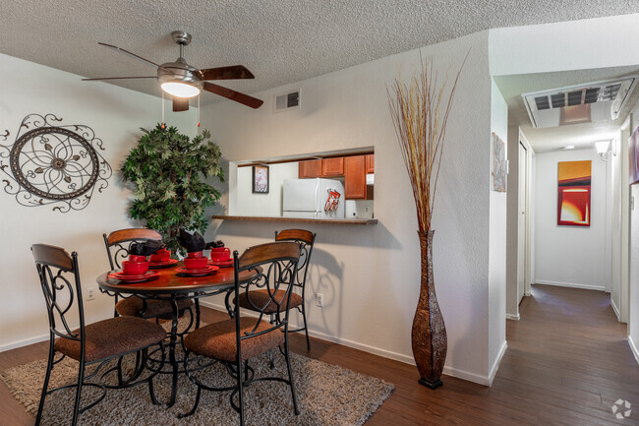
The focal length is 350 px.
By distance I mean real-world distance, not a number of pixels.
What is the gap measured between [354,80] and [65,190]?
279 cm

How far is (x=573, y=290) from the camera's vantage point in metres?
5.22

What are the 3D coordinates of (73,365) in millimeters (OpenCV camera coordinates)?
(-1785, 1105, 2533)

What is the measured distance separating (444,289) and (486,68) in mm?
1557

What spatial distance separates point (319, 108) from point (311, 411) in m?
2.42

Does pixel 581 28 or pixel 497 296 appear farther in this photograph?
pixel 497 296

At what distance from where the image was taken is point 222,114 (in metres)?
4.04

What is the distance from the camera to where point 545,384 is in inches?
93.2

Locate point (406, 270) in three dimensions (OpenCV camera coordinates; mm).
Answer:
(671, 440, 2695)

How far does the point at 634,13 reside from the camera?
6.92 feet

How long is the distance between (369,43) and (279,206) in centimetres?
303

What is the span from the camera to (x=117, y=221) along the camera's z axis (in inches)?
142

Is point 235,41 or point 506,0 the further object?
point 235,41

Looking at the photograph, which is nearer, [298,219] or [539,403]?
[539,403]

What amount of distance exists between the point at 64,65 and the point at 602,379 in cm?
492

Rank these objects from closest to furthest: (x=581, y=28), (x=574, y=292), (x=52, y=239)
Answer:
(x=581, y=28) < (x=52, y=239) < (x=574, y=292)

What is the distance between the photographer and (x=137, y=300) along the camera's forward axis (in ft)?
8.26

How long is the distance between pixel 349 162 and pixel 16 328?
3.89m

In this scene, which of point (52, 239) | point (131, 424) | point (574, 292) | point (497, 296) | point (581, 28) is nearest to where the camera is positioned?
point (131, 424)

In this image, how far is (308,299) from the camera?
3266 millimetres

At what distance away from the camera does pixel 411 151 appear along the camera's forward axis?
7.95 feet

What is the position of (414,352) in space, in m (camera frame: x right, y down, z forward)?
(0.64, 0.93, 2.34)

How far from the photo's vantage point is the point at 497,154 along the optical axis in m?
2.55
